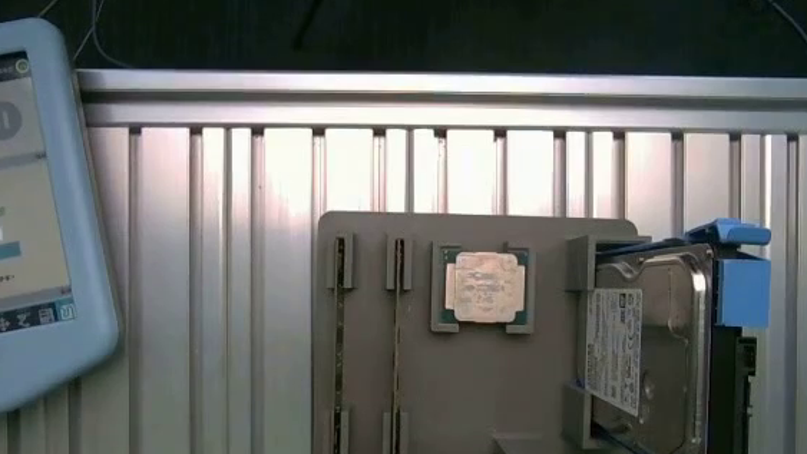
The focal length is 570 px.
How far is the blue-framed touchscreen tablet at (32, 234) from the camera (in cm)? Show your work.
Actual size ~ 22.4 cm
Edges: (32, 19), (32, 398)
Size in the image = 398 - 19 = 379 px
Depth = focal length * actual size / size in the image = 570 * 22.4 / 379 = 33.7 cm
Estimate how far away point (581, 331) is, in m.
0.35
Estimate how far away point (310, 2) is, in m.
1.17
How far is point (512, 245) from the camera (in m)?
0.35
